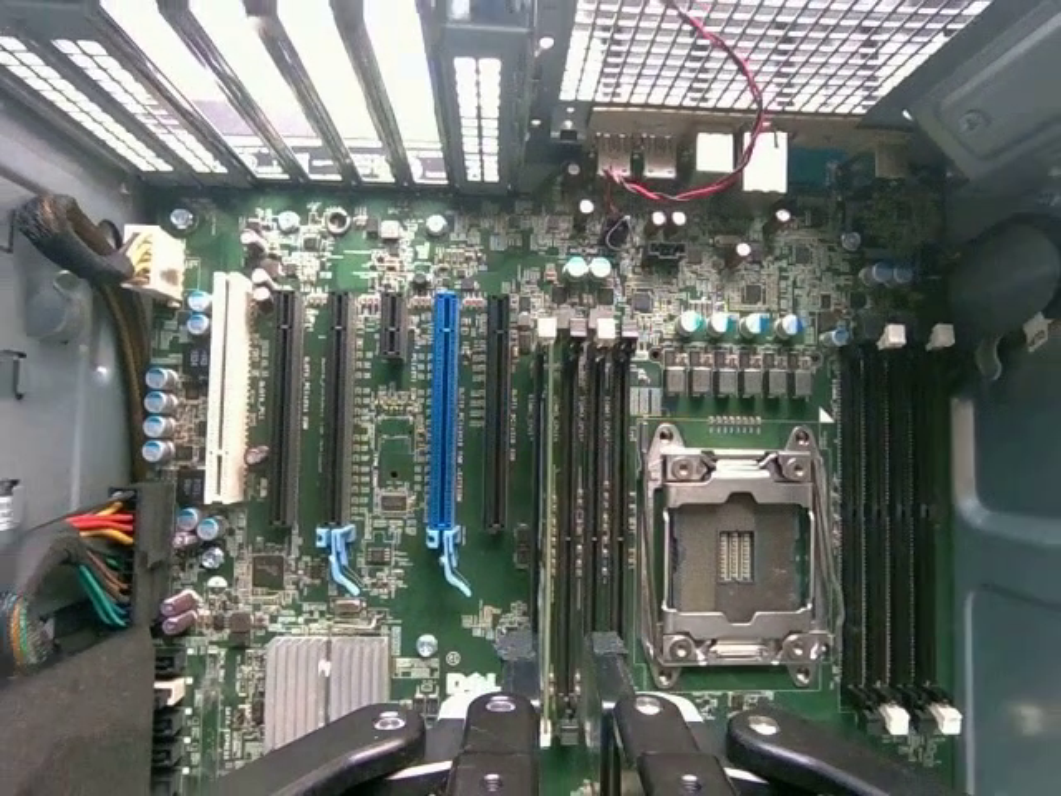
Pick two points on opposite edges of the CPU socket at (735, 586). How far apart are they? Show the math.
True span ~ 8.4 cm
Edges: (735, 450), (735, 664)
Span in the image = 664 - 450 = 214 px
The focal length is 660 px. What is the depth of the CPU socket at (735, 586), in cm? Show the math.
Depth = focal length * true span / span in the image = 660 * 8.4 / 214 = 25.9 cm
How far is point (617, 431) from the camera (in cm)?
25.9
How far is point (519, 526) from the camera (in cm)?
25.7
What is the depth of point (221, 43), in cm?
16.7
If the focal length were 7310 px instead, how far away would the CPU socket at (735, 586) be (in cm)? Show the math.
Depth = focal length * true span / span in the image = 7310 * 8.4 / 214 = 286.9 cm
